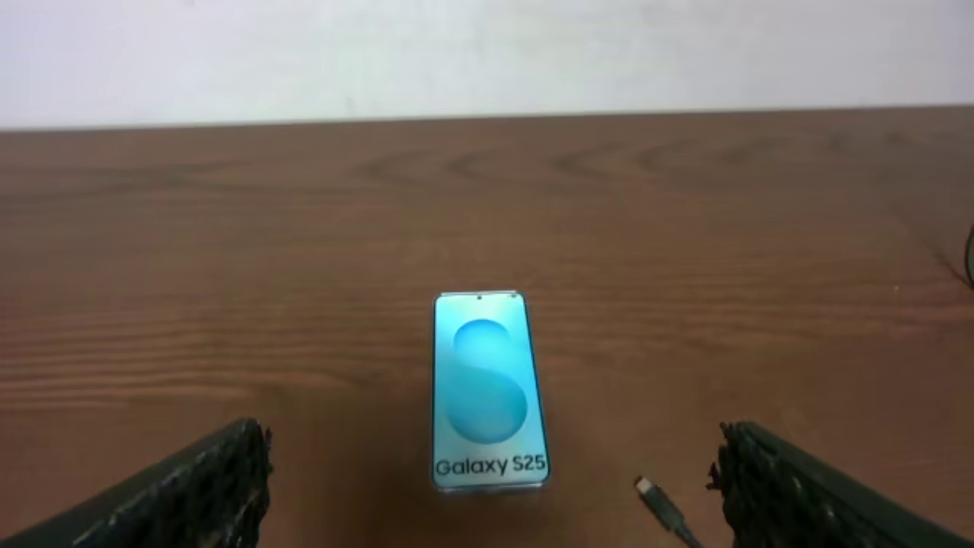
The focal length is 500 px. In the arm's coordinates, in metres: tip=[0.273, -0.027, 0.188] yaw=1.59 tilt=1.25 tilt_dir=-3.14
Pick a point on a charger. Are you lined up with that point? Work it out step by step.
Charger: pixel (656, 500)
Spot straight below the gripper: below the image
Offset right in the image ≈ 0.105 m
Offset up in the image ≈ 0.066 m
Image right, in the arm's axes = (cos(yaw), sin(yaw)) = (cos(1.59), sin(1.59)) = (-0.019, 1.000)
Image up, in the arm's axes = (-sin(yaw), cos(yaw)) = (-1.000, -0.019)
Move = offset right * image right + offset up * image up = 0.105 * (-0.019, 1.000) + 0.066 * (-1.000, -0.019) = (-0.068, 0.104) m
Target = tip + move = (0.273, -0.027) + (-0.068, 0.104) = (0.205, 0.077) m
Length of the move = sqrt((-0.068)^2 + 0.104^2) = 0.124 m
Lined up (within 0.02 m)? 0.124 >= 0.02, so no
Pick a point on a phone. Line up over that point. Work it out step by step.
Phone: pixel (487, 391)
Spot straight below the gripper: below the image
Offset right in the image ≈ 0.008 m
Offset up in the image ≈ 0.130 m
Image right, in the arm's axes = (cos(yaw), sin(yaw)) = (cos(1.59), sin(1.59)) = (-0.019, 1.000)
Image up, in the arm's axes = (-sin(yaw), cos(yaw)) = (-1.000, -0.019)
Move = offset right * image right + offset up * image up = 0.008 * (-0.019, 1.000) + 0.130 * (-1.000, -0.019) = (-0.130, 0.006) m
Target = tip + move = (0.273, -0.027) + (-0.130, 0.006) = (0.143, -0.021) m
Length of the move = sqrt((-0.130)^2 + 0.006^2) = 0.130 m
Lined up before moving (within 0.02 m)? 0.130 >= 0.02, so no
